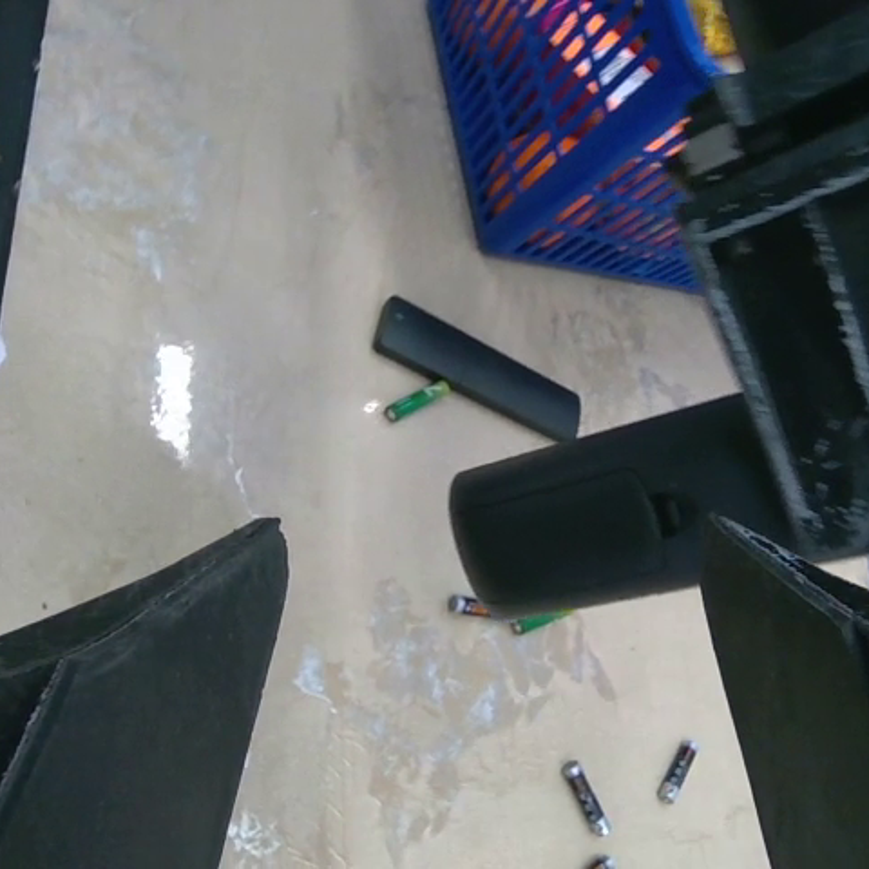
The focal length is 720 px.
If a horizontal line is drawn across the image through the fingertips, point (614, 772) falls below it.
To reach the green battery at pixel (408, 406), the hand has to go left.
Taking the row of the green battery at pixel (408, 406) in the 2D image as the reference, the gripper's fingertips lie below it.
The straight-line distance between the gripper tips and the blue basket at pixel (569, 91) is 13.6 in.
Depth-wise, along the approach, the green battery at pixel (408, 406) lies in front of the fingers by 7.6 in.
